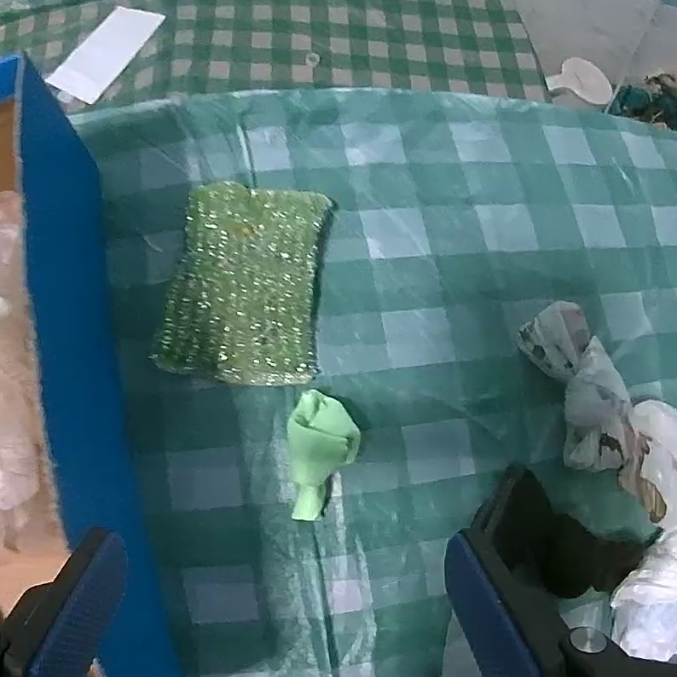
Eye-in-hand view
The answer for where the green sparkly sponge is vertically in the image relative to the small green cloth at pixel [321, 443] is up.
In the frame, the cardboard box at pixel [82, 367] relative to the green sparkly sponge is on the left.
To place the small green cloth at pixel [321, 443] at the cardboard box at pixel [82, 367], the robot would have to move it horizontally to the left in the image.
